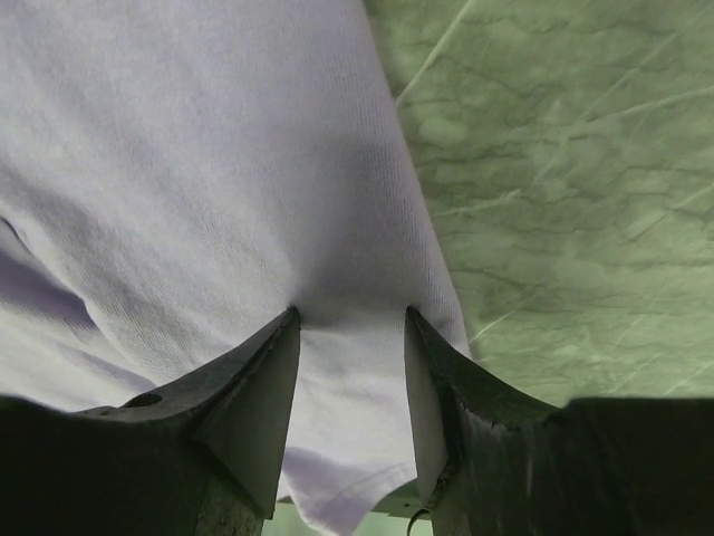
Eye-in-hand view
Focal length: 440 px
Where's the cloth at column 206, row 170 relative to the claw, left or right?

I'm going with left.

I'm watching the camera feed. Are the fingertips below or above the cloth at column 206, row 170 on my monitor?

In the frame, the fingertips are below the cloth at column 206, row 170.

